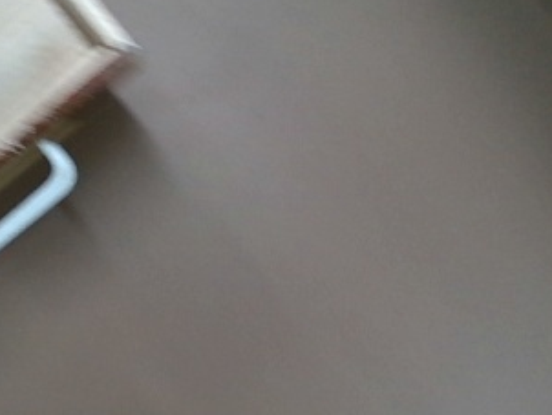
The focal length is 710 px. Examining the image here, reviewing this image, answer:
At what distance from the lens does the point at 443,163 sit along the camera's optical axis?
2.123ft

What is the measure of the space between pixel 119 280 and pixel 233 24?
0.800 ft

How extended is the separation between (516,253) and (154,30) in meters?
0.376

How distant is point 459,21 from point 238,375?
1.213ft

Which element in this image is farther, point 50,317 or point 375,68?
point 375,68

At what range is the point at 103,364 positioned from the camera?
0.600 meters

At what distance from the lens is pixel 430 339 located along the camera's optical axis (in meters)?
0.643

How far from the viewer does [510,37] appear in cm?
65.8

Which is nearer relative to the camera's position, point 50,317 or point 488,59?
point 50,317

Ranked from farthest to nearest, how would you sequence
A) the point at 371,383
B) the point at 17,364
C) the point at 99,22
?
the point at 371,383 > the point at 17,364 > the point at 99,22

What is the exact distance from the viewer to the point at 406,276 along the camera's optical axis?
2.102 feet

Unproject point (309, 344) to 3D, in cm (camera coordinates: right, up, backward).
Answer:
(2.8, -12.1, -62.7)

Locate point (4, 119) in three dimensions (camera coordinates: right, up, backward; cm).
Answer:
(-19.0, 6.2, -47.8)

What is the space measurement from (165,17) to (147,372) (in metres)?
0.309

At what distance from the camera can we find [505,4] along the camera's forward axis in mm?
658

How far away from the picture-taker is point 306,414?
625 mm

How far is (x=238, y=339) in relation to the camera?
61.8cm

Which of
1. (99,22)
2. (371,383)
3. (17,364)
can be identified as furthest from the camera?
(371,383)

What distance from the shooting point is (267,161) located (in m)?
0.624

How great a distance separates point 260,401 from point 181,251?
14.9cm

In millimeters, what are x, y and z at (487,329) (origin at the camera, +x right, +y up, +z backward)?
(186, -110, -651)

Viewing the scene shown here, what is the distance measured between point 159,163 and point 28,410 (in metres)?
0.243

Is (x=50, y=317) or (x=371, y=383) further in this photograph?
(x=371, y=383)
